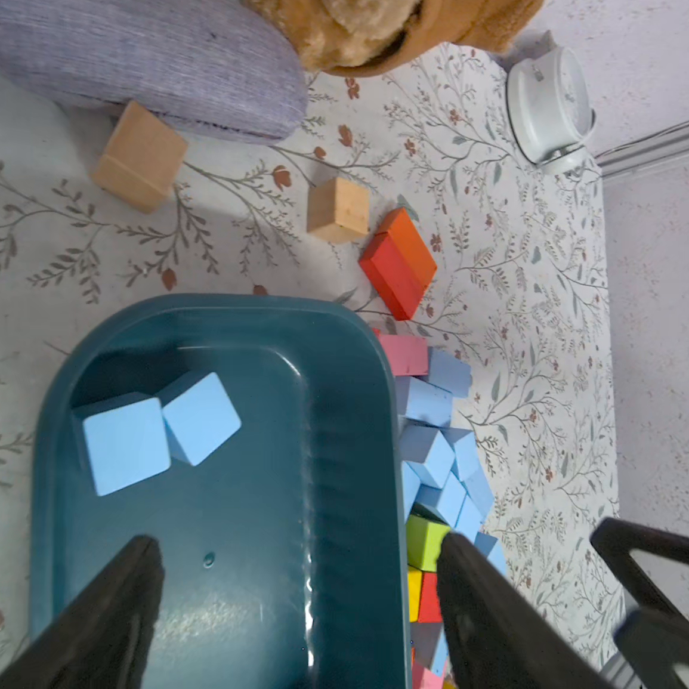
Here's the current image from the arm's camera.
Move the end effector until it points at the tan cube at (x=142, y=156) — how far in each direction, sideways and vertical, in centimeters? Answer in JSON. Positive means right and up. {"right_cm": -7.2, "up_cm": 7.2}
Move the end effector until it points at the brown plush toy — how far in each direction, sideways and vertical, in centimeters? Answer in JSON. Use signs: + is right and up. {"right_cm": 2.5, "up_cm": 12.6}
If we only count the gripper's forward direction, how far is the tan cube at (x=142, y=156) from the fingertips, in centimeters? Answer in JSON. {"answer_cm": 12.6}
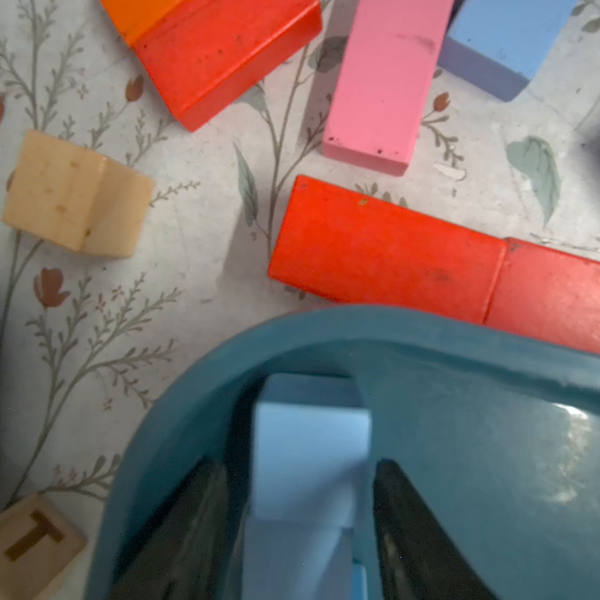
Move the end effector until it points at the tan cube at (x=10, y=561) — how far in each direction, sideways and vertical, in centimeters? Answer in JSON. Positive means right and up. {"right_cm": -9.8, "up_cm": -4.4}
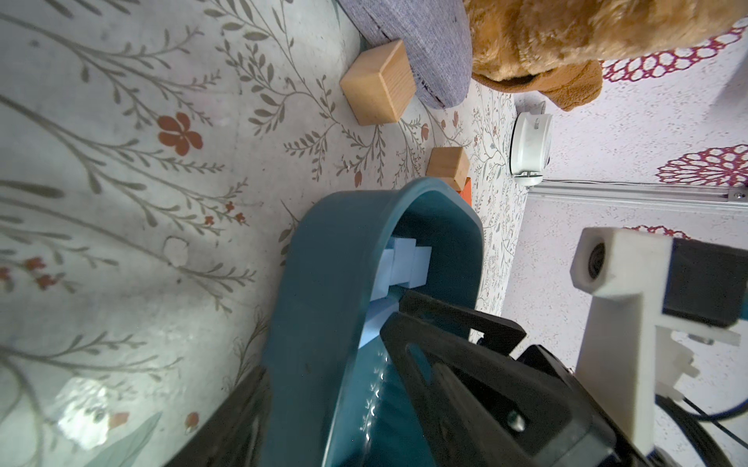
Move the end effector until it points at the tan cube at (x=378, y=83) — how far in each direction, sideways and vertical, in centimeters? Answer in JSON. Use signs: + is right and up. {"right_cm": 1.2, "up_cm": 9.1}
